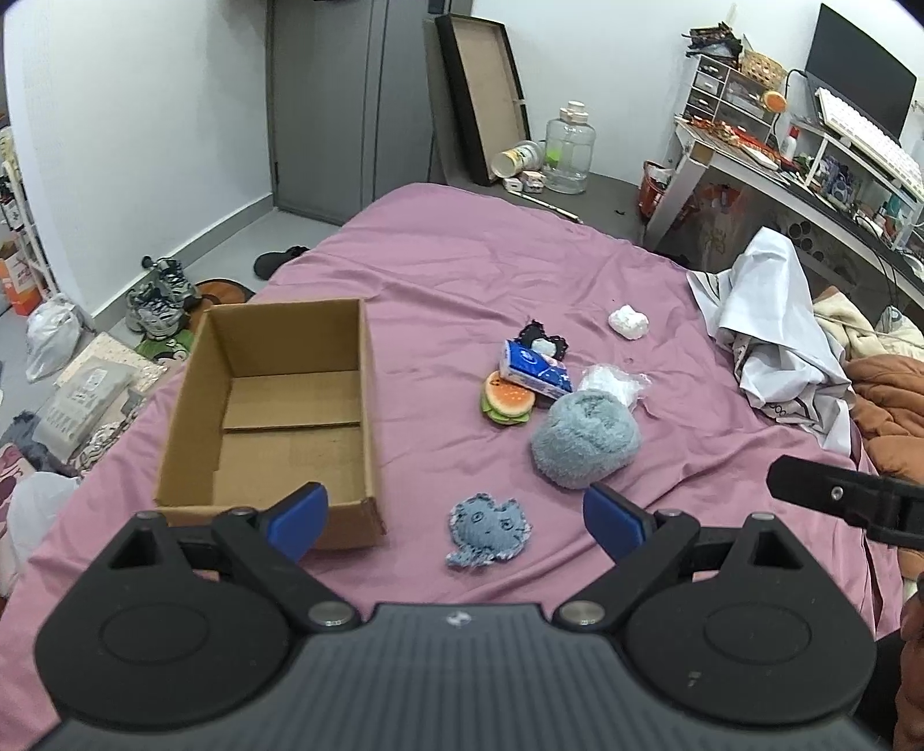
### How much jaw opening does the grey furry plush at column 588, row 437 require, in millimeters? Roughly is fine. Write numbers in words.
Ninety-three millimetres

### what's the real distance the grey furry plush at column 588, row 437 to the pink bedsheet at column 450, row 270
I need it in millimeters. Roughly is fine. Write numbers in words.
Three hundred thirty-two millimetres

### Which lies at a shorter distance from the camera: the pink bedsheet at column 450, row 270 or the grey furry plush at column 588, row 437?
The grey furry plush

